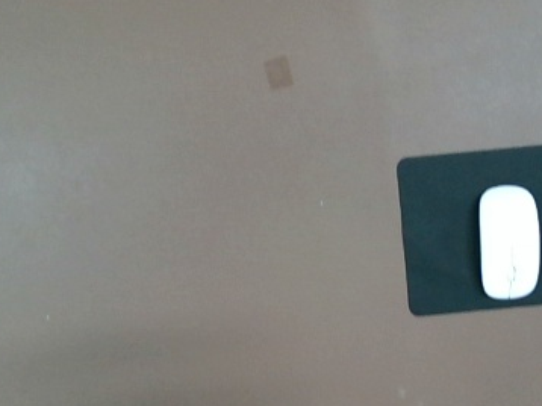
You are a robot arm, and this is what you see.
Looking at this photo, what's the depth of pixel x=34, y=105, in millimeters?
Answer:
About 617 millimeters.
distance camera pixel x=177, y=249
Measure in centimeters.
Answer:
About 60.8 centimeters.
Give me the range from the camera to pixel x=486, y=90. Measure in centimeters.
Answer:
Pixel x=486, y=90 sits about 57.1 centimeters away.
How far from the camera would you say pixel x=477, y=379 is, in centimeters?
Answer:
Roughly 58.2 centimeters.
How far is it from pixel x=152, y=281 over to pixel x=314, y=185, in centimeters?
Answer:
The distance is about 19.3 centimeters.
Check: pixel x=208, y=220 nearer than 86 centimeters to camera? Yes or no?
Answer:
Yes.
